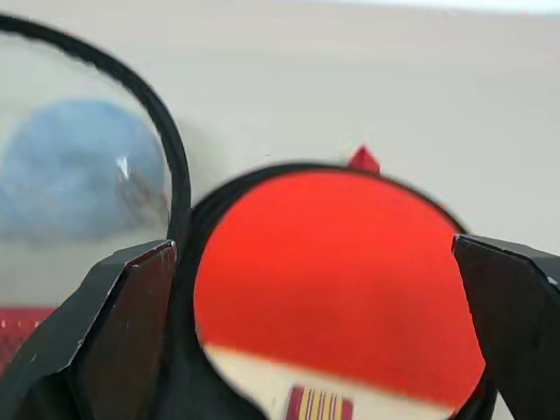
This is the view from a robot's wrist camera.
Seen from the camera, the surface at 336,374 lies at a depth of 17.8 cm.
In this image, the depth of the surface at 35,235 is roughly 23.1 cm.
Going straight from the surface at 218,359 to the surface at 125,264 covers 11.9 cm.
